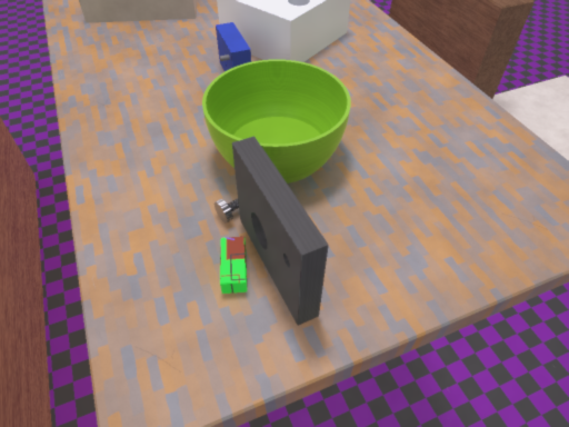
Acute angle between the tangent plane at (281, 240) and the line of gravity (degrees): 0
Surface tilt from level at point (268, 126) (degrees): 0
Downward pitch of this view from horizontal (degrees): 49
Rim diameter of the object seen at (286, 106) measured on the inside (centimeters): 15
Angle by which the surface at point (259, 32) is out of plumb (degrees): 0
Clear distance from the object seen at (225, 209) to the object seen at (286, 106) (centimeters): 2
